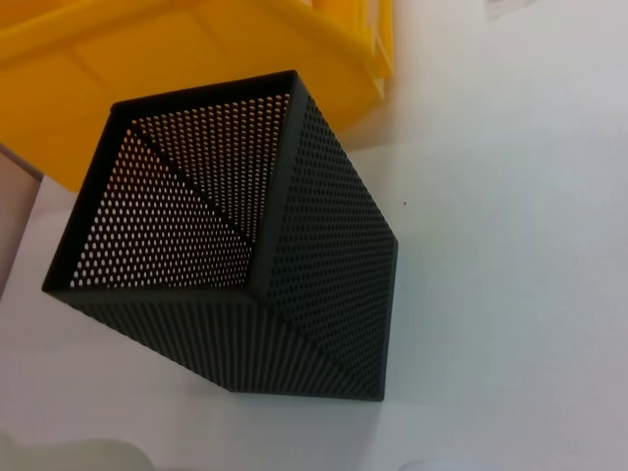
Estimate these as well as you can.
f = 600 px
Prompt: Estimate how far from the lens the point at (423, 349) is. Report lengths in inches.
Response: About 9.2 inches.

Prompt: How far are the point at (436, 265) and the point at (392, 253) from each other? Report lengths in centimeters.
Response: About 1.8 centimeters.

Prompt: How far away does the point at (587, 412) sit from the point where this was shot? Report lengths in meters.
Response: About 0.201 meters.

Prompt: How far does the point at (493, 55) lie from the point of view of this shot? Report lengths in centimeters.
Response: About 29.2 centimeters.

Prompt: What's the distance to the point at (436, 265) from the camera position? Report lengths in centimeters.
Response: About 24.9 centimeters.

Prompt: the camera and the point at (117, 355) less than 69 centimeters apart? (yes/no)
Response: Yes.

